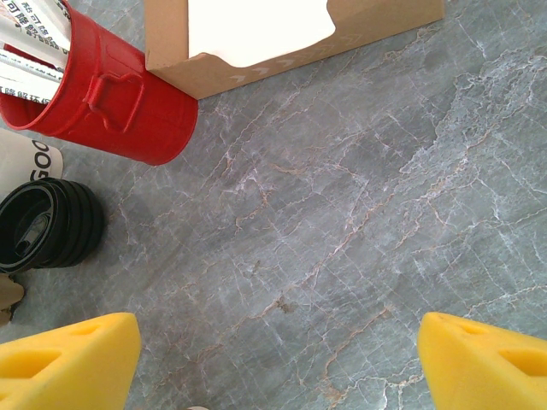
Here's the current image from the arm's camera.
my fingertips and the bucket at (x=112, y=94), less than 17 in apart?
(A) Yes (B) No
A
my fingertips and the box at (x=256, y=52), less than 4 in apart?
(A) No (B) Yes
A
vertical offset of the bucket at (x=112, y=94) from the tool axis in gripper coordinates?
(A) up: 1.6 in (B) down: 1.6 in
A
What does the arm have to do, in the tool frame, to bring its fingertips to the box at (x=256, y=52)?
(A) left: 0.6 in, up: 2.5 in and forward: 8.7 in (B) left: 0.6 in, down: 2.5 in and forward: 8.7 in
A
